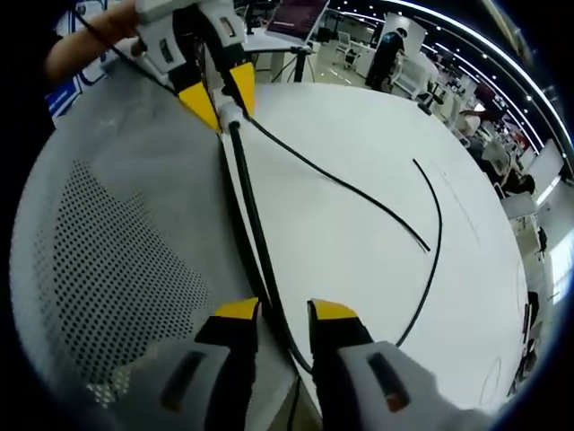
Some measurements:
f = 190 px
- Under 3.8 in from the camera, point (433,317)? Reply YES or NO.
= NO
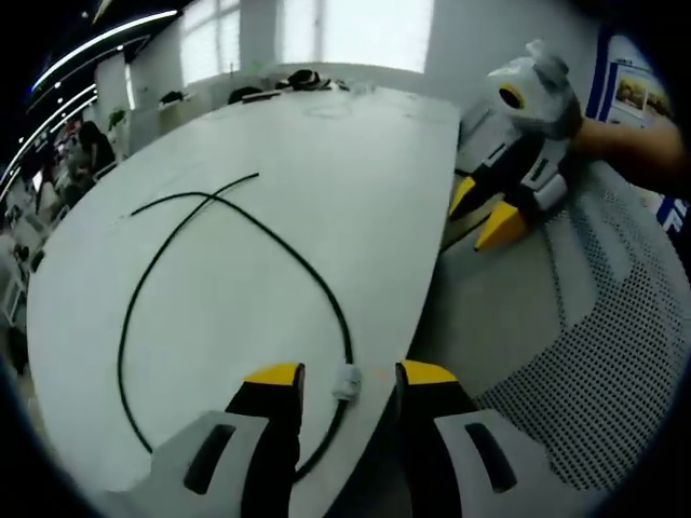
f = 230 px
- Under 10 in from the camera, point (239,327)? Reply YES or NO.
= YES
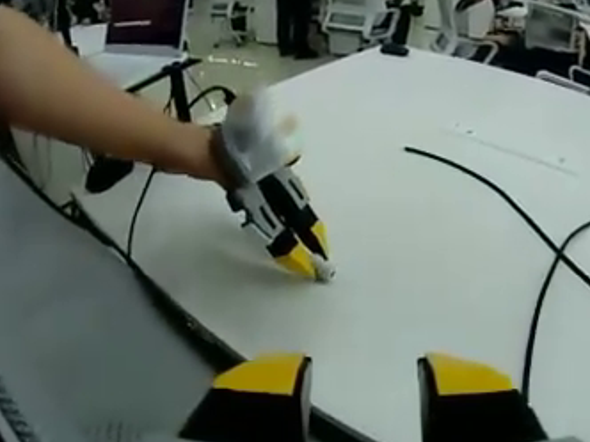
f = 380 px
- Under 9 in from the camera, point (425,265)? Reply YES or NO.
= NO
